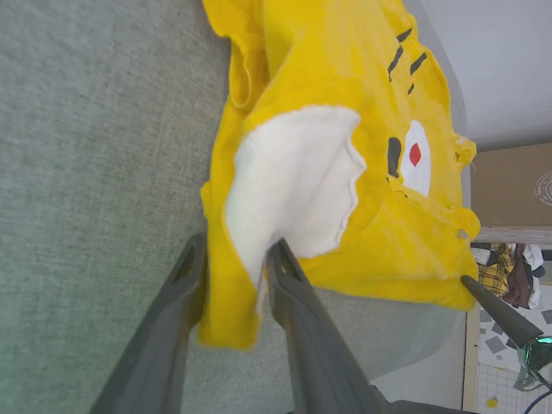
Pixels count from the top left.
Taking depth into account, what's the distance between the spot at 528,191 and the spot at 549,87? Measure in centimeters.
30.3

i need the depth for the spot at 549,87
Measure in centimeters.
73.1

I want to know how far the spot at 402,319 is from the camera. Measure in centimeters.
29.9

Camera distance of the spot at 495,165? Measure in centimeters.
94.7

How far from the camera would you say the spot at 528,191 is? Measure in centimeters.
88.4

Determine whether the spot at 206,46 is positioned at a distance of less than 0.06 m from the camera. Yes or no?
no

